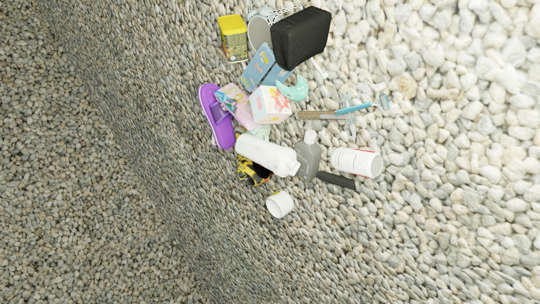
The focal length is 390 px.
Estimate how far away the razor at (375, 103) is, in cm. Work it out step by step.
Edges: (334, 111), (389, 105)
True size across the line of sight ≈ 13.8 cm
Size in pixels = √((389 - 334)² + (111 - 105)²) = 55 px
Distance = focal length × true size / size in pixels = 390 × 13.8 / 55 = 97.9 cm
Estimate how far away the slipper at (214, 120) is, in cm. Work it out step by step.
Edges: (205, 83), (231, 148)
True size across the line of sight ≈ 25.8 cm
Size in pixels = √((231 - 205)² + (148 - 83)²) = 70 px
Distance = focal length × true size / size in pixels = 390 × 25.8 / 70 = 143.7 cm
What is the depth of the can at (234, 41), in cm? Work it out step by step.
Edges: (230, 14), (239, 62)
True size across the line of sight ≈ 14.7 cm
Size in pixels = √((239 - 230)² + (62 - 14)²) = 49 px
Distance = focal length × true size / size in pixels = 390 × 14.7 / 49 = 117.0 cm
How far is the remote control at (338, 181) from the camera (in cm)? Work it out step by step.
Edges: (316, 174), (355, 185)
True size across the line of sight ≈ 12.5 cm
Size in pixels = √((355 - 316)² + (185 - 174)²) = 41 px
Distance = focal length × true size / size in pixels = 390 × 12.5 / 41 = 118.9 cm
